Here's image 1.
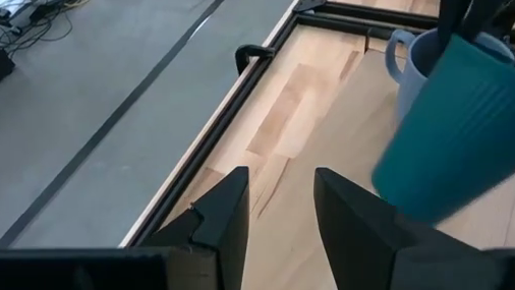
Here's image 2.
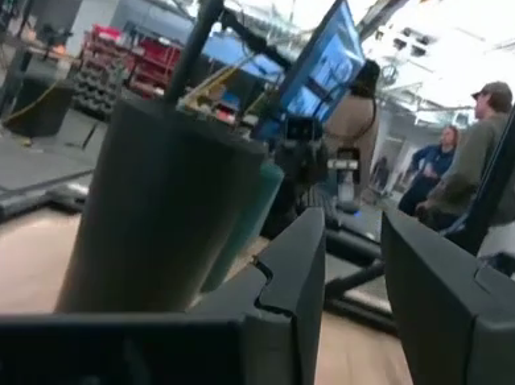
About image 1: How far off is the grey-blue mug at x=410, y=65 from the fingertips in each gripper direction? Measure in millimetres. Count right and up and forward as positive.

(+132, +3, +200)

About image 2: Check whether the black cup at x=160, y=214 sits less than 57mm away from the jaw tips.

no

